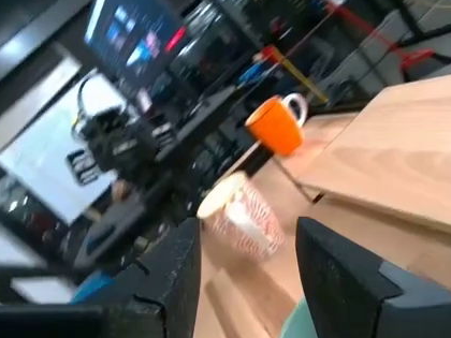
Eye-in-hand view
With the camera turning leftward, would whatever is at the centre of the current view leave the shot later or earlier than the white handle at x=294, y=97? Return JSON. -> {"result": "later"}
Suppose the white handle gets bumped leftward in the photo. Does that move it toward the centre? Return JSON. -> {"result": "yes"}
